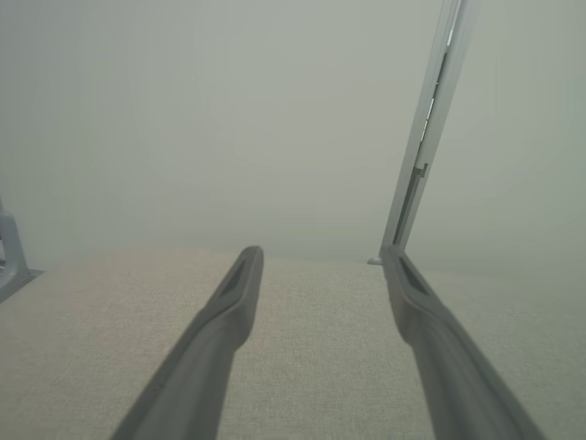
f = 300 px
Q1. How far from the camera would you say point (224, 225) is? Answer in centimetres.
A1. It's roughly 73.1 centimetres from the lens.

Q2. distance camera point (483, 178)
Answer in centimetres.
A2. I'd estimate 63.5 centimetres.

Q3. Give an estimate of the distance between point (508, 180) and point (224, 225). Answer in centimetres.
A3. Roughly 66.1 centimetres.

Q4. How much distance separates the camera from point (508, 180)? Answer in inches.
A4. That's 24.8 inches.

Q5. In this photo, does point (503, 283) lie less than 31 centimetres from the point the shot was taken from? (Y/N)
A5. N

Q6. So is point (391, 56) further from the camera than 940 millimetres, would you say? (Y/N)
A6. N

